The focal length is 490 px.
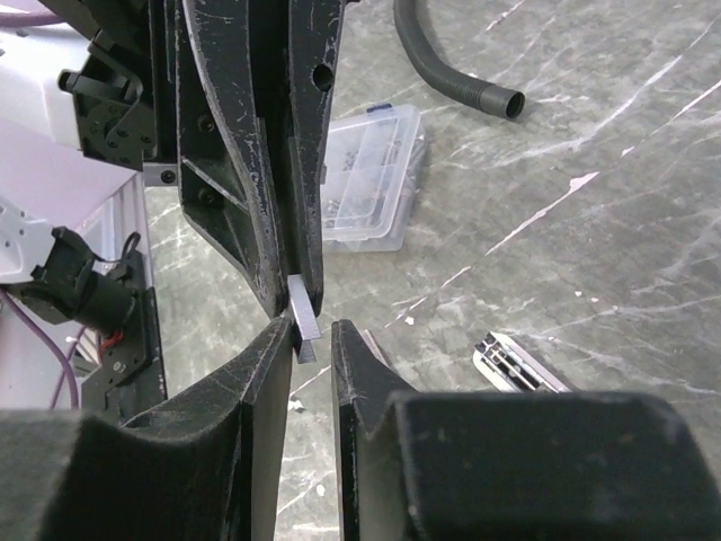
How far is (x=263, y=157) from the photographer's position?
15.5 cm

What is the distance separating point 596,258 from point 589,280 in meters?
0.016

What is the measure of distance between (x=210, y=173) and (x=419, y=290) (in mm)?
247

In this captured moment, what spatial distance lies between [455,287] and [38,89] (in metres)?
0.303

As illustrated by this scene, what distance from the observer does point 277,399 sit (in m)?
0.110

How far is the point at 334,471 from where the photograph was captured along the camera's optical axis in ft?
1.173

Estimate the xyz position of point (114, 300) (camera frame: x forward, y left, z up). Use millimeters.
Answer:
(556, 290, -35)

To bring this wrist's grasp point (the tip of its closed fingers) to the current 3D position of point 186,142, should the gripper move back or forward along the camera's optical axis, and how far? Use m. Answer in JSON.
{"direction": "forward", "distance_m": 0.033}

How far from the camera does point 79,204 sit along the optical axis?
78.4 centimetres

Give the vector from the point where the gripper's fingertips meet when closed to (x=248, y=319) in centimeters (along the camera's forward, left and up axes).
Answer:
(33.4, 9.7, -3.1)

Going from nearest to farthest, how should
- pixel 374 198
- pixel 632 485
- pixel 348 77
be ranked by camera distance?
pixel 632 485, pixel 374 198, pixel 348 77

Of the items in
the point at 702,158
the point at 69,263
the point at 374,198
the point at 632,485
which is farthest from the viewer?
the point at 69,263

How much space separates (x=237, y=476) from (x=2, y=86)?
30.0 cm

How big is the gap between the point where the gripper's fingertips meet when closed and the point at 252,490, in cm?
7.4

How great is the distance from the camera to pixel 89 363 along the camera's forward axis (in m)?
0.585

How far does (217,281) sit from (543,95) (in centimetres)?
37.3

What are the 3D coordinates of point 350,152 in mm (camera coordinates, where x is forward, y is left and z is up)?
(458, 10, 110)

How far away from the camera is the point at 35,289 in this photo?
47.1 cm

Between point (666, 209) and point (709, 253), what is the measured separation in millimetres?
40

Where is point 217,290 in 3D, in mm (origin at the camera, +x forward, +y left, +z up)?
(531, 158, -22)

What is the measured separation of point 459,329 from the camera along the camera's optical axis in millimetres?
363

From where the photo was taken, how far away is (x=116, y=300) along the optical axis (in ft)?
1.831

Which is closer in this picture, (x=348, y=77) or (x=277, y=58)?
(x=277, y=58)

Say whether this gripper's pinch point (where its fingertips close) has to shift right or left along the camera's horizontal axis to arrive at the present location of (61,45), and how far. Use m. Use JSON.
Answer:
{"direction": "left", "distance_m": 0.157}

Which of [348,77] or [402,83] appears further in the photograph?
[348,77]

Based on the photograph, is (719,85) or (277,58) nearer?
(277,58)

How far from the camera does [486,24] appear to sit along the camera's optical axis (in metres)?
0.513
